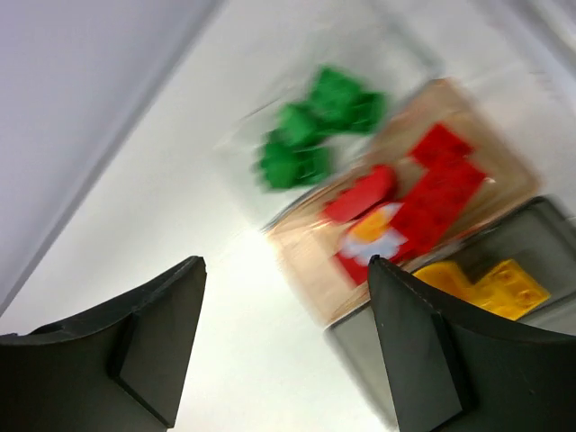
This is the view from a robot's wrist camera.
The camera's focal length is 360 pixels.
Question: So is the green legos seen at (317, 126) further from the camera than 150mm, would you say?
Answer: yes

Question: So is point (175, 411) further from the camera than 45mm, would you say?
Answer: yes

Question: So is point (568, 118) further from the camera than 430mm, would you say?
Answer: no

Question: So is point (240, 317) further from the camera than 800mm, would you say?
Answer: no

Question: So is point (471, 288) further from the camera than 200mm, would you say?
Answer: yes

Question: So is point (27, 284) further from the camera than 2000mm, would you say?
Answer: no

